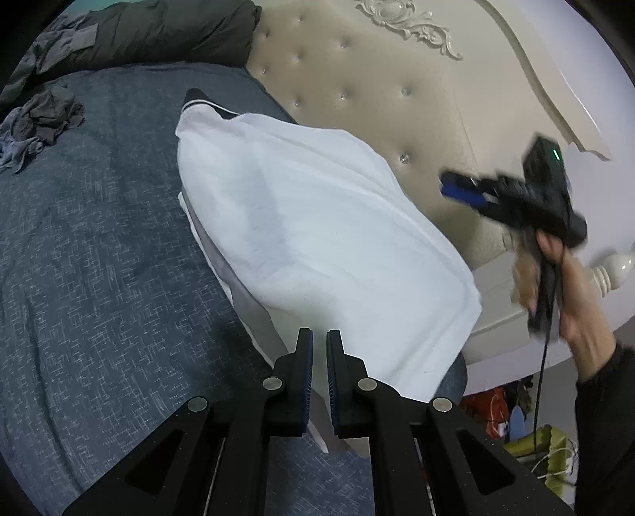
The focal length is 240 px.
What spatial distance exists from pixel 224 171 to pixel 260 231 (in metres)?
0.080

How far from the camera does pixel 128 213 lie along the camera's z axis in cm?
24.8

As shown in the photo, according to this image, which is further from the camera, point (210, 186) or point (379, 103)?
point (379, 103)

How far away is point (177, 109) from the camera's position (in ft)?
1.228

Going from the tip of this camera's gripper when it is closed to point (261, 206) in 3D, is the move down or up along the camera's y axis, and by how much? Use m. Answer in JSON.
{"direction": "up", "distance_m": 0.086}

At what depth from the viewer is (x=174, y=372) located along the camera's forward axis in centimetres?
20.3

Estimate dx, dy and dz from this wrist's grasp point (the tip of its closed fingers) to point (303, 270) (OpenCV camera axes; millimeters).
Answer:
(-10, -33, 42)

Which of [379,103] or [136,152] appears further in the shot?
[379,103]

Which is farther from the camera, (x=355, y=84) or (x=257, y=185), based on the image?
(x=355, y=84)

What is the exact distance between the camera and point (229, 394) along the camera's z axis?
0.222 metres

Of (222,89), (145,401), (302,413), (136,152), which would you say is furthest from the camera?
(222,89)

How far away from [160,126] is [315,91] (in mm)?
366

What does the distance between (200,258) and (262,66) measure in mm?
654

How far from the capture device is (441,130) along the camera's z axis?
0.358 m

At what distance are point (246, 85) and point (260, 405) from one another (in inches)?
29.91

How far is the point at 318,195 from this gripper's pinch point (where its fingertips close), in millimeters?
132

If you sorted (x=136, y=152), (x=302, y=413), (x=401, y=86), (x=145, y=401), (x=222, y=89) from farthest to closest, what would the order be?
(x=222, y=89) > (x=401, y=86) > (x=136, y=152) > (x=145, y=401) > (x=302, y=413)

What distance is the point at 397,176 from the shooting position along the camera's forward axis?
446 mm

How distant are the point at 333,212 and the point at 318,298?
8.5 centimetres

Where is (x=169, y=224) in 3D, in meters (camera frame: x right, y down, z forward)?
(-0.198, -0.057, 0.279)

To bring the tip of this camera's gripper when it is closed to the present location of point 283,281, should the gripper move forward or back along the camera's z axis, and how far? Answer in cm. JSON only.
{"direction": "forward", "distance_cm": 3.7}

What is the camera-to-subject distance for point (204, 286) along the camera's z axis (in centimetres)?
26.7

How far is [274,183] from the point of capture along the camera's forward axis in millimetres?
215

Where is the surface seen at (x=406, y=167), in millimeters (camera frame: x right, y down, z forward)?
(175, -196, 428)

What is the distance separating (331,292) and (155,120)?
478mm

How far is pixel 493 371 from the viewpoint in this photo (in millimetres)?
484

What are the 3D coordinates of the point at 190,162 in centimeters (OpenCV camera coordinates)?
(-13.1, -10.8, 20.9)
